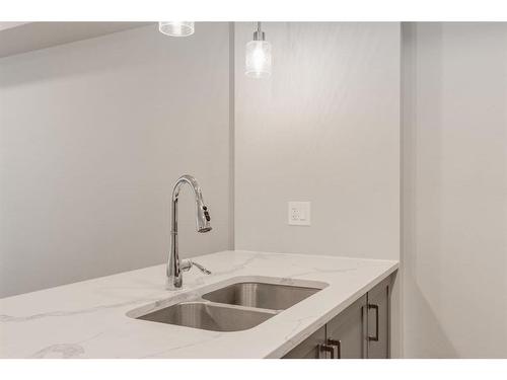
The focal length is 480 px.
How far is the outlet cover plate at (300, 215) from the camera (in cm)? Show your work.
Edge pixels: (299, 201), (299, 225)
Real size ≈ 10.9 cm
Size in pixels = 225 - 201 = 24 px
Distance from the camera = focal length × real size / size in pixels = 480 × 10.9 / 24 = 218.0 cm
